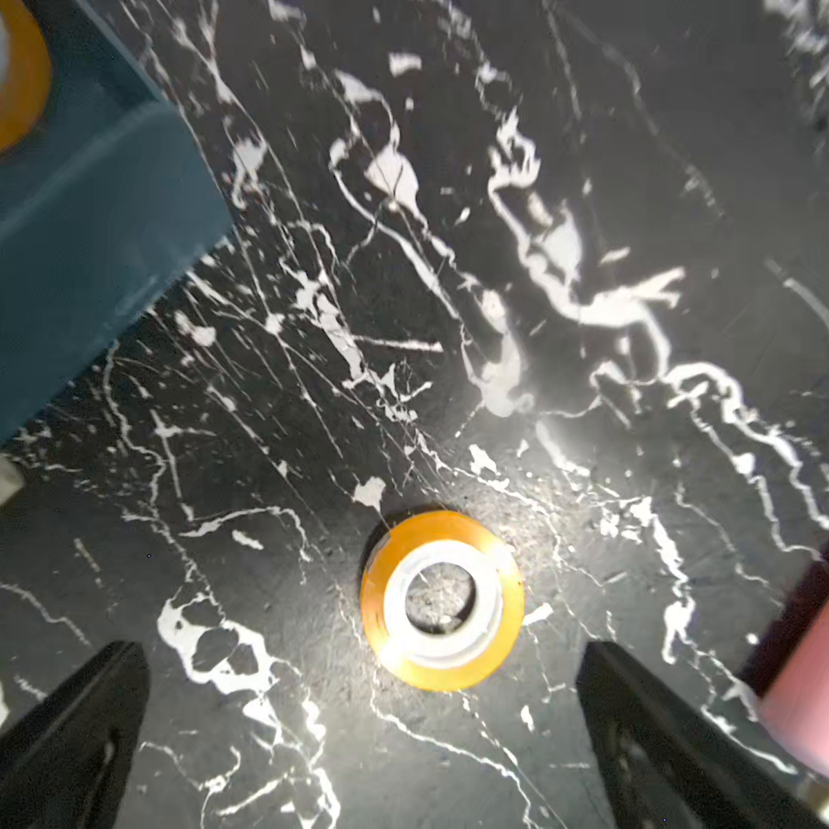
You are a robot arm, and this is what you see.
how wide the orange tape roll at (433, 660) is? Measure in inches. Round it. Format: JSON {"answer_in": 2}
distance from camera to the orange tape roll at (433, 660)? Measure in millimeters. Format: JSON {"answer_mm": 152}
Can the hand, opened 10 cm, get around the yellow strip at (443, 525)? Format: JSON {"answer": true}
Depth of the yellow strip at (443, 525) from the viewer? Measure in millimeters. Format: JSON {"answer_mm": 152}
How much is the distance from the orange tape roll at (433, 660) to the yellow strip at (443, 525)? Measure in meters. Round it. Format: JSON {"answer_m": 0.04}
